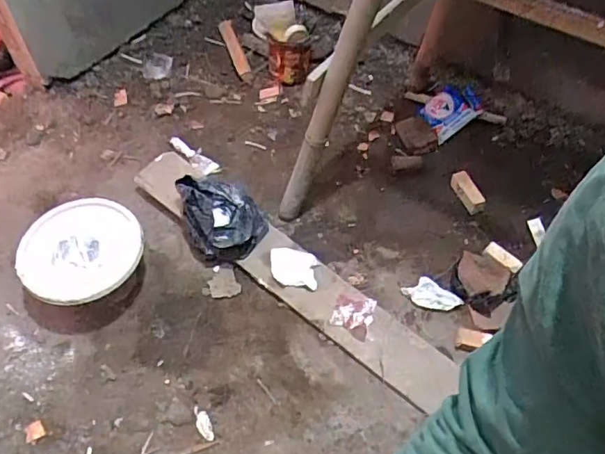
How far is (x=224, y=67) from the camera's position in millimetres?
1924

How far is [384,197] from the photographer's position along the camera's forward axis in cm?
160.5

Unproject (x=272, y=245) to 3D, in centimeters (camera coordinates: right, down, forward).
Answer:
(-8.4, 5.3, 148.0)

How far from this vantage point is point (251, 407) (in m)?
1.28

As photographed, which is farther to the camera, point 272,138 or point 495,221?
point 272,138

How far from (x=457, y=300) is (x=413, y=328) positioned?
0.476 ft

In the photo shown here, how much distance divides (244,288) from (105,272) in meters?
0.36

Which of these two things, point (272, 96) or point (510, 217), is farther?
point (272, 96)

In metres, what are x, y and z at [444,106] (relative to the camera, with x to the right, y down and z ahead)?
(0.476, -0.404, 1.760)

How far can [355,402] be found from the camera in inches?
50.25

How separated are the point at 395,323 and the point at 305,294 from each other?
0.25 meters

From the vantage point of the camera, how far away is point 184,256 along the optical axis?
1.50 meters

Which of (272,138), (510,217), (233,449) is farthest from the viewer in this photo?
(272,138)

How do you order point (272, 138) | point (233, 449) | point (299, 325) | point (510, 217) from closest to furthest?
point (233, 449) → point (299, 325) → point (510, 217) → point (272, 138)

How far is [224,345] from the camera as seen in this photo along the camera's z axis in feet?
4.52

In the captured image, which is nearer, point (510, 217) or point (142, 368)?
point (142, 368)

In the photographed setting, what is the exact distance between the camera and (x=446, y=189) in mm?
1597

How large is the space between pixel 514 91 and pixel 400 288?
31.50 inches

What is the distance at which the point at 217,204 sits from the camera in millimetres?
1495

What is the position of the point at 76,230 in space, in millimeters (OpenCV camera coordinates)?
(-571, 9, 1363)

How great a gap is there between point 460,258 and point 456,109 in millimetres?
569

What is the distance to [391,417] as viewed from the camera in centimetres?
125.2

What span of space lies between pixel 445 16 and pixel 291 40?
0.51 meters
